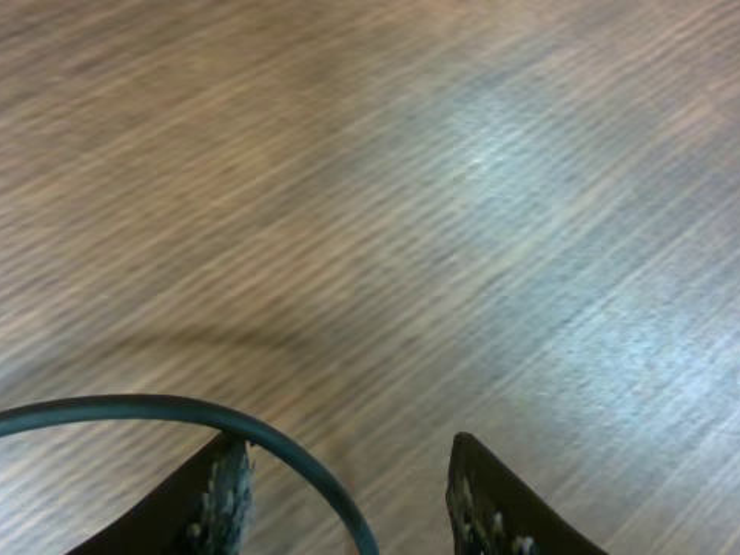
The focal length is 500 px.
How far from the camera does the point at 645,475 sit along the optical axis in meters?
0.16

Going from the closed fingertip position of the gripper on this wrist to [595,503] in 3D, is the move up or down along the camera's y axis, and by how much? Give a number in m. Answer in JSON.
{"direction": "down", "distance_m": 0.035}

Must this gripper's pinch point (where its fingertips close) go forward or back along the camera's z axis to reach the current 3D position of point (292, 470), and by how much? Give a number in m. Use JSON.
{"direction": "forward", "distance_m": 0.027}

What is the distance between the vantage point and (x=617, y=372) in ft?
0.52

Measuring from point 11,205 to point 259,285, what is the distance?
0.181 feet

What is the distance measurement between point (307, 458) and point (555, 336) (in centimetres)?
8.1

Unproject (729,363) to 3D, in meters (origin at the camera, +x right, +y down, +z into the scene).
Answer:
(0.125, 0.030, 0.176)

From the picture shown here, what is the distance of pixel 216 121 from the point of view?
11.9 cm

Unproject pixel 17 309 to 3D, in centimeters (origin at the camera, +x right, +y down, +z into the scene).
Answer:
(-7.5, 0.7, 10.3)

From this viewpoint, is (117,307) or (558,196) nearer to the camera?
(117,307)

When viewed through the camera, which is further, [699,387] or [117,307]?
[699,387]

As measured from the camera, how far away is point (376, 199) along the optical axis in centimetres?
13.2

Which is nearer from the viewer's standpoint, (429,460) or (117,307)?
(117,307)

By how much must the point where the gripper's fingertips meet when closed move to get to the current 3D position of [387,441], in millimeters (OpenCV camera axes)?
(8, 9, 36)

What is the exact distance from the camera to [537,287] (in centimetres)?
14.9

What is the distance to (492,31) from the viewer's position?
147 mm

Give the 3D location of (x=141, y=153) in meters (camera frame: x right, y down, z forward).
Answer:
(-0.052, -0.028, 0.113)

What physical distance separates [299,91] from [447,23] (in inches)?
1.95

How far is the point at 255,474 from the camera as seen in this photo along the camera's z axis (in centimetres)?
11.9

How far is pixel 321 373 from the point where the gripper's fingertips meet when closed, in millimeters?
33

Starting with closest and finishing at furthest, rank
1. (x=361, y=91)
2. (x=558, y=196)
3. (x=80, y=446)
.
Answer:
1. (x=80, y=446)
2. (x=361, y=91)
3. (x=558, y=196)

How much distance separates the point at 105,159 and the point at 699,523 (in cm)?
21.0

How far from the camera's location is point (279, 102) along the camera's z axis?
124 mm

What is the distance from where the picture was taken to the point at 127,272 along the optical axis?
0.363 ft

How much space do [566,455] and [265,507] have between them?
9.0 cm

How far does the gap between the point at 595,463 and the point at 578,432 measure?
12mm

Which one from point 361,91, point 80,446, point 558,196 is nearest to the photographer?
point 80,446
